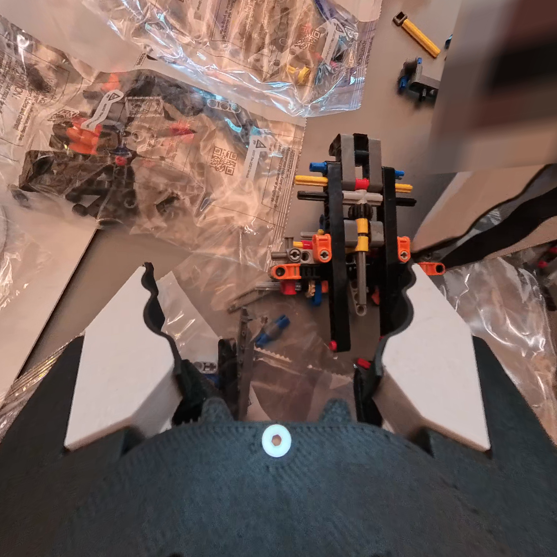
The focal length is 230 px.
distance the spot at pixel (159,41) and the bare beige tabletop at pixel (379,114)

It comes to 16.5 centimetres.

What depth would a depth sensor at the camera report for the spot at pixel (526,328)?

Maybe 16.1 centimetres.

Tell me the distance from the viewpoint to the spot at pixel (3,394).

13.5 centimetres.

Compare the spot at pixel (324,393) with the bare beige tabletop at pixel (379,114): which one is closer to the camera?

The spot at pixel (324,393) is nearer.

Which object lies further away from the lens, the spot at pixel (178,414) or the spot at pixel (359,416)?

The spot at pixel (359,416) is further away.

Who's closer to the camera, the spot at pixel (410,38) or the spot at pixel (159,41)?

The spot at pixel (159,41) is closest.

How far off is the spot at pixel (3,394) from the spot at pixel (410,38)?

38.2 centimetres or so.

